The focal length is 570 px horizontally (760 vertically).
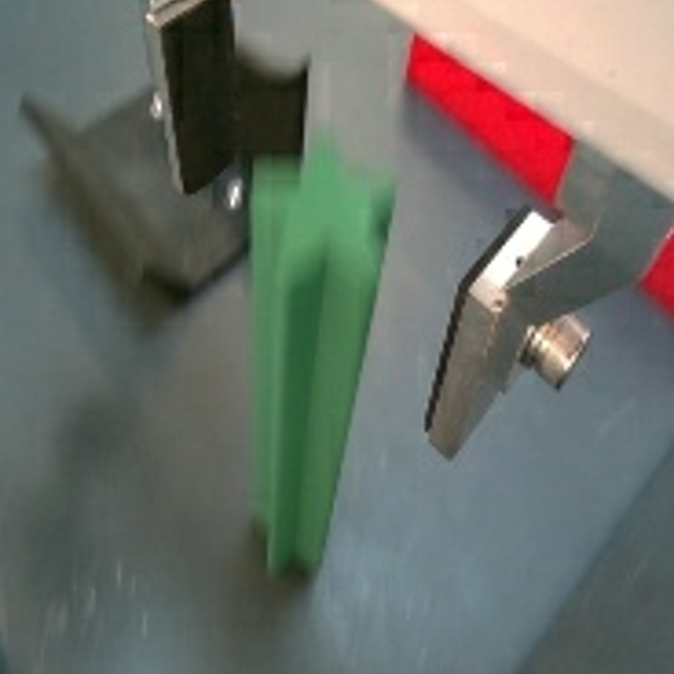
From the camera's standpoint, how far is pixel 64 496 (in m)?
0.247

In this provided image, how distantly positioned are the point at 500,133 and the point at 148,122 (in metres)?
0.220

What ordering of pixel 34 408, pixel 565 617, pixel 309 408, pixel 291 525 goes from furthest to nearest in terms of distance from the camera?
pixel 34 408 > pixel 565 617 > pixel 291 525 > pixel 309 408

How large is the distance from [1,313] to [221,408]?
0.410ft

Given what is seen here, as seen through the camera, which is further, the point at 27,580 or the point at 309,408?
the point at 27,580

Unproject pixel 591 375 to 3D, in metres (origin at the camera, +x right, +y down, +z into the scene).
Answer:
(0.134, 0.016, 0.312)

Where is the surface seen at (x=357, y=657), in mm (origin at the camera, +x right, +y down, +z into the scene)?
(8, 100, 233)

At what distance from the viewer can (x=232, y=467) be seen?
26.4cm

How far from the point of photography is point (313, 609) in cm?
23.9

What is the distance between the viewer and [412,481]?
27.2 cm

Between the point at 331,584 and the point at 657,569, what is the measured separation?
133 mm

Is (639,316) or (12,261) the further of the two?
(639,316)

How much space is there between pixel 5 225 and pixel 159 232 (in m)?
0.090

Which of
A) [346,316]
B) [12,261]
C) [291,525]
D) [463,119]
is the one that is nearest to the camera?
[346,316]

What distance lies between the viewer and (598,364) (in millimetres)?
316

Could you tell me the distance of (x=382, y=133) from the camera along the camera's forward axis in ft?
1.250

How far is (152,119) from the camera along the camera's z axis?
1.157ft

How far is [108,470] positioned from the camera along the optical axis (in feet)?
0.838

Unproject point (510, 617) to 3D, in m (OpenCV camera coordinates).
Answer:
(0.075, 0.091, 0.249)

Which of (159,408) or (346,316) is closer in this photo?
(346,316)

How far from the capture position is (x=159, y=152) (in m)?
0.341

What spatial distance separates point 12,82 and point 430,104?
0.912 ft

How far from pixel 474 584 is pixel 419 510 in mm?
34
